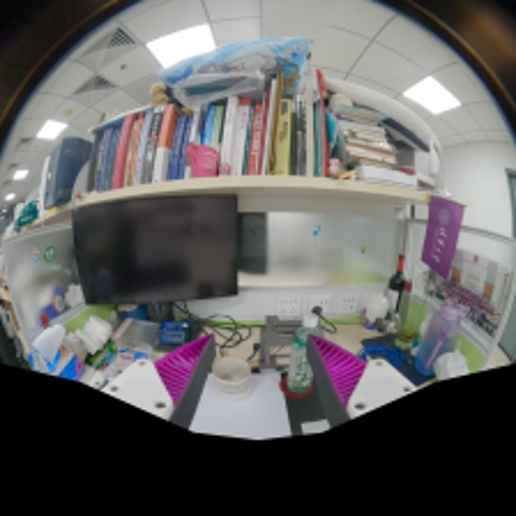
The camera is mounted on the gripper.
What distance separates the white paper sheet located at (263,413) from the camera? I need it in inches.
Approximately 13.4 inches
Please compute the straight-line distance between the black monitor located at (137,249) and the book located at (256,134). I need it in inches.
Approximately 18.1 inches
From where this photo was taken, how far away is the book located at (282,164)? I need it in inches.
Approximately 17.2 inches
